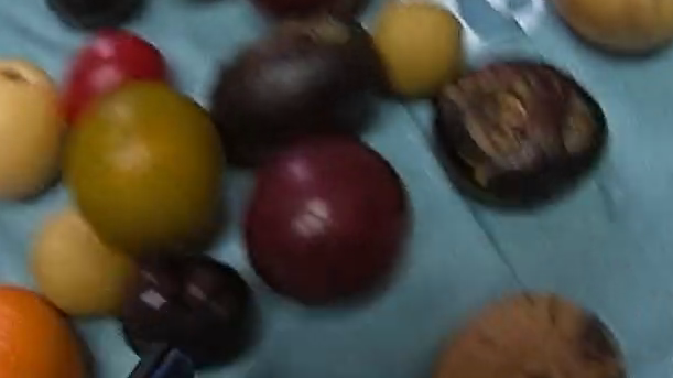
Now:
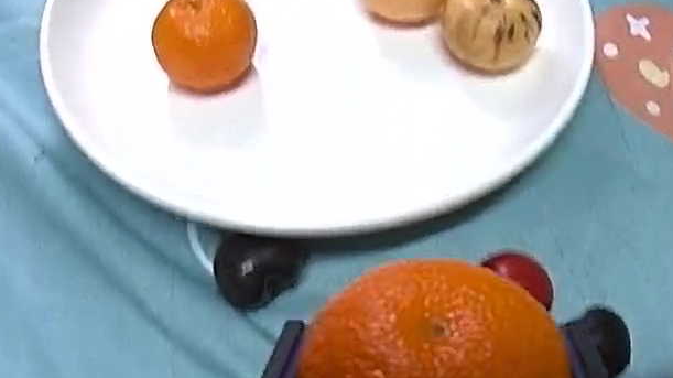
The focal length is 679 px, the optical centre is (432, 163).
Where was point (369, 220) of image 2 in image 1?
out of view
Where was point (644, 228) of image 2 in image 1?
out of view
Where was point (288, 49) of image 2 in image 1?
out of view
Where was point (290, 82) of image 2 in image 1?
out of view
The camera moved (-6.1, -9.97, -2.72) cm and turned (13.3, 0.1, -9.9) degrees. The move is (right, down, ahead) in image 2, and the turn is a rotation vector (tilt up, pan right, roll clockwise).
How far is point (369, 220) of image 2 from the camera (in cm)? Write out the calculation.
Match in image 1: out of view, so can't triangulate
Depth ≈ 22.9 cm
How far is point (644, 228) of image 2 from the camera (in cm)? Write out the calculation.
Match in image 1: out of view, so can't triangulate
Depth ≈ 28.4 cm
